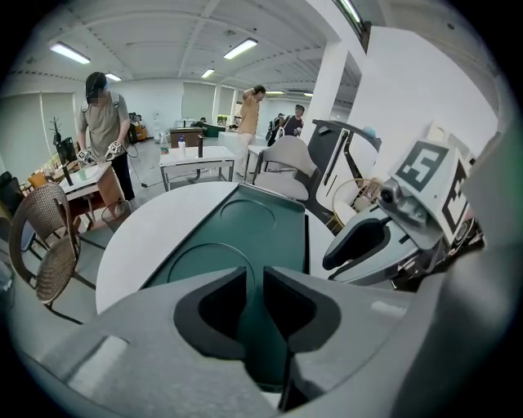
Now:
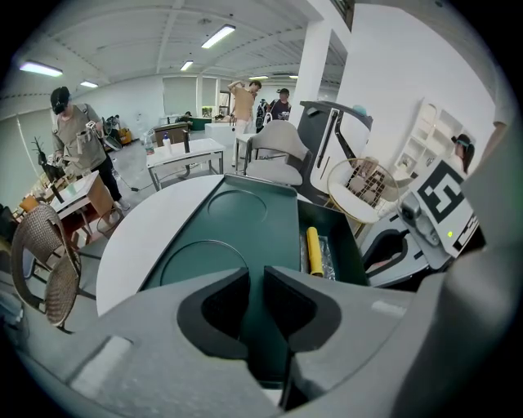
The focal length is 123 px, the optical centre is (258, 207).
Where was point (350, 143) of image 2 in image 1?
[357, 163]
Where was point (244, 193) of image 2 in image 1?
[255, 203]
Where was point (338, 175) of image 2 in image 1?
[344, 193]
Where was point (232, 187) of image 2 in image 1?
[244, 196]
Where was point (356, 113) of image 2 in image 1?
[366, 134]
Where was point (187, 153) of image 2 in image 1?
[200, 157]
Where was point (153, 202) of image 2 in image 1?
[163, 200]
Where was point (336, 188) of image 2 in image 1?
[341, 206]
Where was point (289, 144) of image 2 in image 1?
[299, 159]
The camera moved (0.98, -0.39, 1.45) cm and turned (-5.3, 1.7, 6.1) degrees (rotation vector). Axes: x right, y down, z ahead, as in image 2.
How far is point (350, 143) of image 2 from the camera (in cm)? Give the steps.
Match in image 1: (357, 163)
Lens distortion: too large to triangulate
Depth by eye ≈ 87.7 cm
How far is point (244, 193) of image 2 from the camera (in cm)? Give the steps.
Match in image 1: (255, 203)
Lens distortion: small
Without the rotation = (255, 203) rotated by (5.3, -1.7, -6.1) degrees = (250, 192)
Parallax in x = 250 − 244 = 6 px, too small to triangulate
Depth by eye ≈ 20.2 cm
